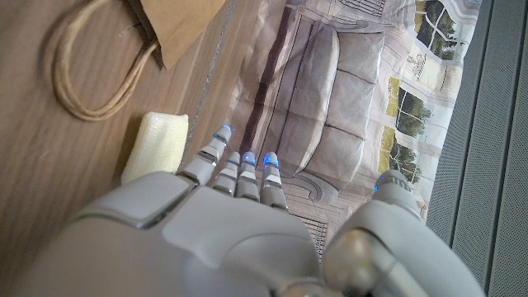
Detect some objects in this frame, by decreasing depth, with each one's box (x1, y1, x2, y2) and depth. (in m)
printed fabric cloth: [226, 0, 480, 219]; 0.628 m
pale yellow sponge: [121, 112, 189, 184]; 0.195 m
brown paper bag: [141, 0, 224, 68]; 0.169 m

